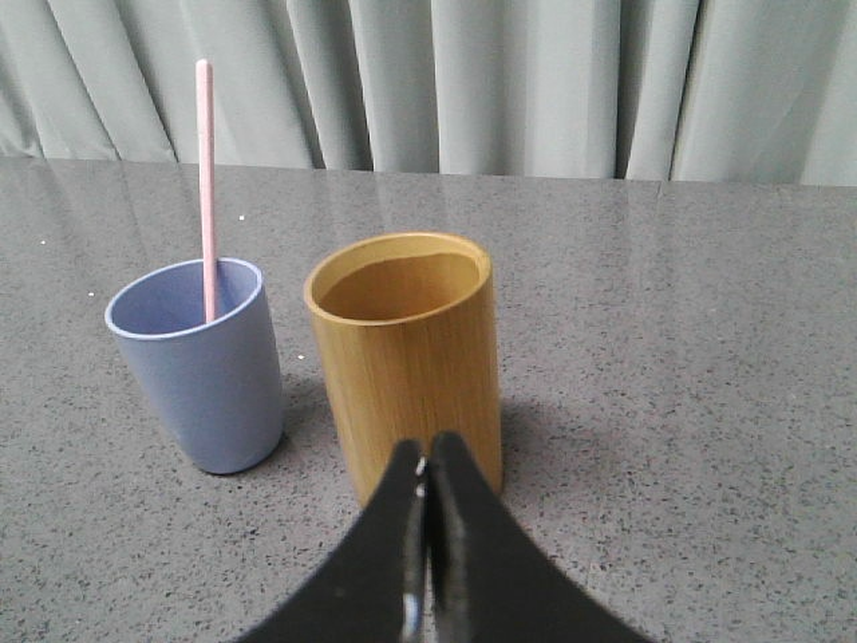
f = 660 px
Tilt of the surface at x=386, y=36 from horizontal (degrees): 87
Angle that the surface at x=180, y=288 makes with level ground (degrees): 81
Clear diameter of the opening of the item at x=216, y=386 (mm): 74
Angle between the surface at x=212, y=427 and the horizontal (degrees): 82
